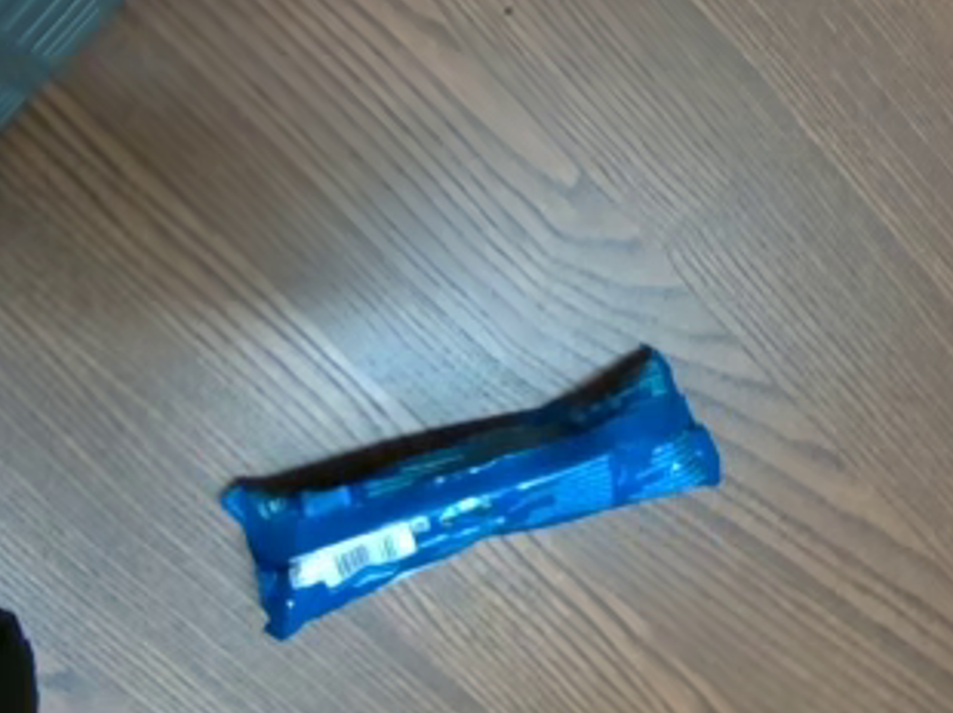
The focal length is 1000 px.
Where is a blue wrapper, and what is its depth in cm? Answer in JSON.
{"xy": [518, 471], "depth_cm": 39.5}
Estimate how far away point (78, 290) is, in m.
0.373
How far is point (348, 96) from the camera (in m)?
0.393
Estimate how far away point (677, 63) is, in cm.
42.9
